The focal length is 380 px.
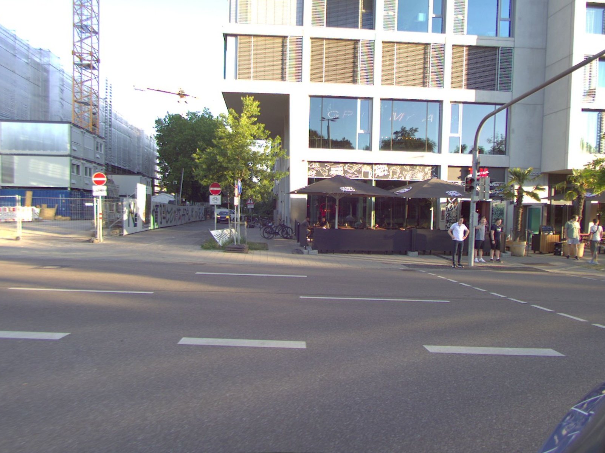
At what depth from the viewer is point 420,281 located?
32.6 feet

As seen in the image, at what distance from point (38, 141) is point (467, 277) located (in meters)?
35.8

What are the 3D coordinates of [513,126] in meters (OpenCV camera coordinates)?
(12.53, -5.73, 23.01)

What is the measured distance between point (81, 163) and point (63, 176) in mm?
2643

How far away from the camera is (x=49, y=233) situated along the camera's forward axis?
62.3ft

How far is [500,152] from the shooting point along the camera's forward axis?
75.9ft

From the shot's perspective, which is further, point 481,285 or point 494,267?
point 494,267

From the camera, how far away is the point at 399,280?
10008 mm

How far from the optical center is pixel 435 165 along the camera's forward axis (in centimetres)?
2282

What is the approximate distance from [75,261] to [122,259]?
152cm

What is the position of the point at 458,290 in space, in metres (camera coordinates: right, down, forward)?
(3.51, 1.40, 8.71)

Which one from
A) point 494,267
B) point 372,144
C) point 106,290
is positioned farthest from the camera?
point 372,144

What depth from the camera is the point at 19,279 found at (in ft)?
27.0

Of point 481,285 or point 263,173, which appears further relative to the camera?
point 263,173

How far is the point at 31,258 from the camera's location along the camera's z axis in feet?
39.8

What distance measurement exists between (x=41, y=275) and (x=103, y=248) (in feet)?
22.7

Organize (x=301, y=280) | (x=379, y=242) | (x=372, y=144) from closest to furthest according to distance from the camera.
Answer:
(x=301, y=280)
(x=379, y=242)
(x=372, y=144)

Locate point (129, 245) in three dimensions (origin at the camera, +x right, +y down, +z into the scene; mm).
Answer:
(-7834, 830, 16599)

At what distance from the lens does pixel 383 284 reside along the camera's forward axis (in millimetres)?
9120

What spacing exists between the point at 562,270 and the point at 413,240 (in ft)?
17.4

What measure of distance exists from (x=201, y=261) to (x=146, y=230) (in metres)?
12.9

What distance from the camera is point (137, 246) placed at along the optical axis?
1640 centimetres

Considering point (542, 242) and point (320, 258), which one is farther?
point (542, 242)
